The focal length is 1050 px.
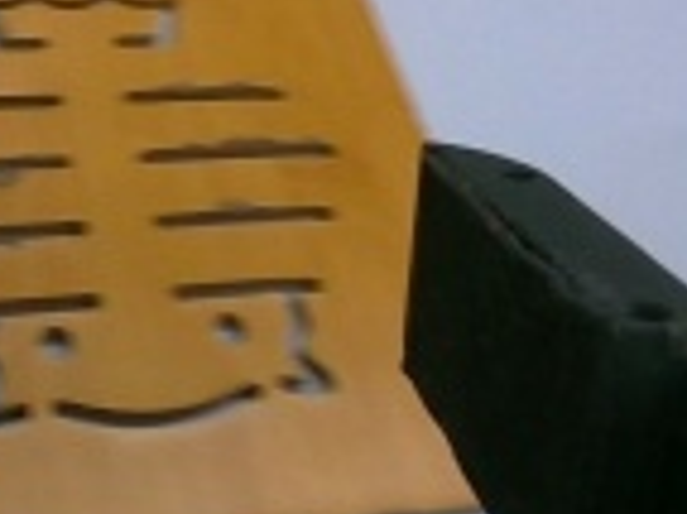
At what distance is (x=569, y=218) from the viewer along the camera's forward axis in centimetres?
9.3

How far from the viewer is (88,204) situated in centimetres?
19.2

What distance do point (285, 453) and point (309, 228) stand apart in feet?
0.153

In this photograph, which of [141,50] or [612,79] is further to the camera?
[612,79]

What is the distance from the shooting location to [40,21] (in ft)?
0.691

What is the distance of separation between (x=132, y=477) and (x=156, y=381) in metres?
0.018

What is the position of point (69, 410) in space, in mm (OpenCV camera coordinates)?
(-45, 25, 169)

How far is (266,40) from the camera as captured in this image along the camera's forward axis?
229 millimetres

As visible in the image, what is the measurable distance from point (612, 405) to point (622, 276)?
0.010 meters

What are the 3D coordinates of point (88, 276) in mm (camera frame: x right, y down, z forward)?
(-46, 4, 183)

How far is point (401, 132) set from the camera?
0.227 metres

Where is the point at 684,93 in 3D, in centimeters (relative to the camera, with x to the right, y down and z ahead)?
(7.9, -4.0, 27.0)

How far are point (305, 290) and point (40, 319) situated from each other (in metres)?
0.049

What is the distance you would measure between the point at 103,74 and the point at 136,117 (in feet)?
0.042

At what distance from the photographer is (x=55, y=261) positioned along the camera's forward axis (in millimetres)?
183

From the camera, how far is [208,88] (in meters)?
0.216

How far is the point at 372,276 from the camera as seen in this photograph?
0.204m

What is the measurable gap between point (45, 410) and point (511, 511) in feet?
0.318

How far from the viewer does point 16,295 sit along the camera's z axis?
0.177 m
